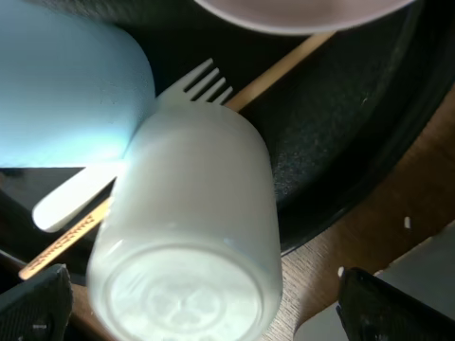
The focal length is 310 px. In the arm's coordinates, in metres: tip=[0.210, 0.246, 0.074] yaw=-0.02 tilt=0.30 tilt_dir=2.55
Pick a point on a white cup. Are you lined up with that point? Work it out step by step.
White cup: at (191, 218)
Where the gripper would land: (205, 282)
Offset right in the image: about -0.002 m
Offset up in the image: about 0.024 m
Image right, in the arm's axes = (cos(yaw), sin(yaw)) = (cos(-0.02), sin(-0.02)) = (1.000, -0.020)
Image up, in the arm's axes = (-sin(yaw), cos(yaw)) = (0.020, 1.000)
Move = offset right * image right + offset up * image up = -0.002 * (1.000, -0.020) + 0.024 * (0.020, 1.000) = (-0.002, 0.024) m
Target = tip + move = (0.210, 0.246) + (-0.002, 0.024) = (0.208, 0.270) m
Distance to move = sqrt((-0.002)^2 + 0.024^2) = 0.024 m
Lined up (within 0.02 m)? 0.024 >= 0.02, so no
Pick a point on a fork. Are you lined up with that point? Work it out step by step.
Fork: at (95, 189)
Where the gripper would land: (205, 282)
Offset right in the image: about -0.090 m
Offset up in the image: about -0.003 m
Image right, in the arm's axes = (cos(yaw), sin(yaw)) = (cos(-0.02), sin(-0.02)) = (1.000, -0.020)
Image up, in the arm's axes = (-sin(yaw), cos(yaw)) = (0.020, 1.000)
Move = offset right * image right + offset up * image up = -0.090 * (1.000, -0.020) + (-0.003) * (0.020, 1.000) = (-0.090, -0.001) m
Target = tip + move = (0.210, 0.246) + (-0.090, -0.001) = (0.120, 0.245) m
Distance to move = sqrt((-0.090)^2 + (-0.001)^2) = 0.090 m
Lined up (within 0.02 m)? 0.090 >= 0.02, so no
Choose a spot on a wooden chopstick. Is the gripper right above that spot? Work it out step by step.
Wooden chopstick: at (284, 65)
Where the gripper would land: (205, 282)
Offset right in the image: about 0.019 m
Offset up in the image: about 0.068 m
Image right, in the arm's axes = (cos(yaw), sin(yaw)) = (cos(-0.02), sin(-0.02)) = (1.000, -0.020)
Image up, in the arm's axes = (-sin(yaw), cos(yaw)) = (0.020, 1.000)
Move = offset right * image right + offset up * image up = 0.019 * (1.000, -0.020) + 0.068 * (0.020, 1.000) = (0.020, 0.068) m
Target = tip + move = (0.210, 0.246) + (0.020, 0.068) = (0.230, 0.314) m
Distance to move = sqrt(0.020^2 + 0.068^2) = 0.071 m
Lined up (within 0.02 m)? 0.071 >= 0.02, so no
